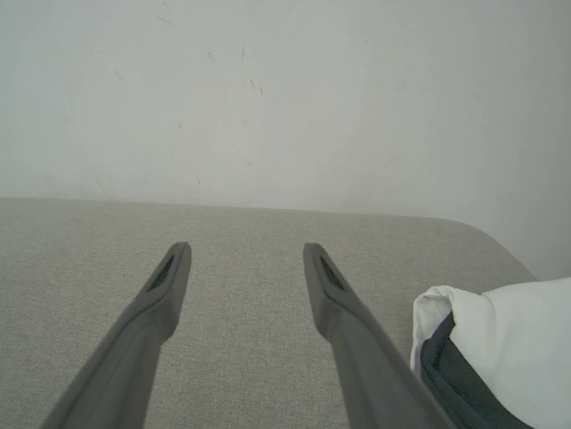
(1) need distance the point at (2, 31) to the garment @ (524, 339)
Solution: 0.931 m
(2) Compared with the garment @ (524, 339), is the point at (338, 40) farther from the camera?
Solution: Yes
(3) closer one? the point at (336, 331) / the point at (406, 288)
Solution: The point at (336, 331)
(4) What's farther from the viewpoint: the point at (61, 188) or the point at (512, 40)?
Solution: The point at (61, 188)
